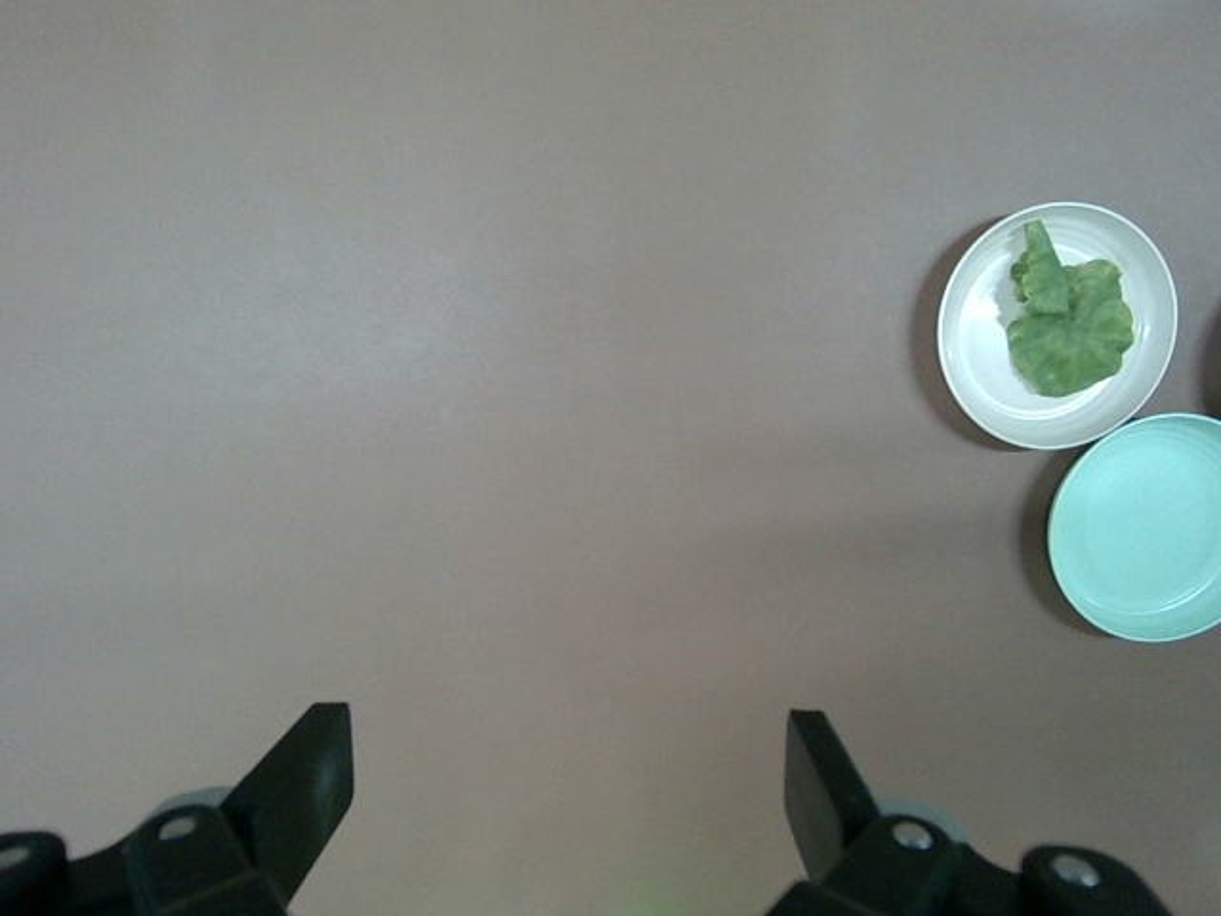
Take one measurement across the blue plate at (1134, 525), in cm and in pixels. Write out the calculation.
Actual span ≈ 18.8 cm
Edges: (1134, 422), (1134, 638)
Span in the image = 638 - 422 = 216 px
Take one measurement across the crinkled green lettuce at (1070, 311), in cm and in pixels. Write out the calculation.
Actual span ≈ 8.6 cm
Edges: (1023, 307), (1131, 317)
Span in the image = sqrt((1131 - 1023)^2 + (317 - 307)^2) = 108 px
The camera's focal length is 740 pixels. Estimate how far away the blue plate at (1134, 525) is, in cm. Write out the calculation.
Depth = focal length * actual span / span in the image = 740 * 18.8 / 216 = 64.4 cm
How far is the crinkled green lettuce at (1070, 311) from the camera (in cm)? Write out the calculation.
Depth = focal length * actual span / span in the image = 740 * 8.6 / 108 = 58.9 cm
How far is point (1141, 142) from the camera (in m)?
0.60
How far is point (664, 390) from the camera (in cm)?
62.1
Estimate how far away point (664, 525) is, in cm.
63.6
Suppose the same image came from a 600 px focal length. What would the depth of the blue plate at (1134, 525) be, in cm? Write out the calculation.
Depth = focal length * actual span / span in the image = 600 * 18.8 / 216 = 52.2 cm
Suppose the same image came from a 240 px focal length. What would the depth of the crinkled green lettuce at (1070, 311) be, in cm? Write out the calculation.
Depth = focal length * actual span / span in the image = 240 * 8.6 / 108 = 19.1 cm
